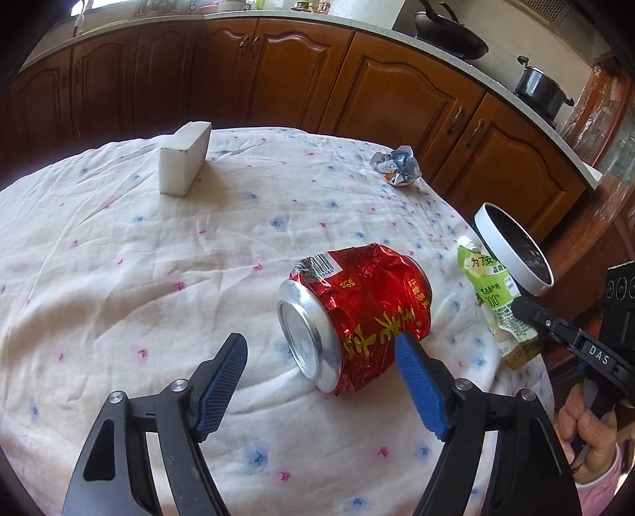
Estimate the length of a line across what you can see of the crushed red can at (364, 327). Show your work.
Actual size ≈ 7.9 cm
Edge pixels: (332, 251), (383, 372)
Apparent size = √((383 − 332)² + (372 − 251)²) = 131 px
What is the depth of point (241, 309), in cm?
17.3
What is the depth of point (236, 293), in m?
0.179
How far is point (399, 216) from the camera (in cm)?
30.3
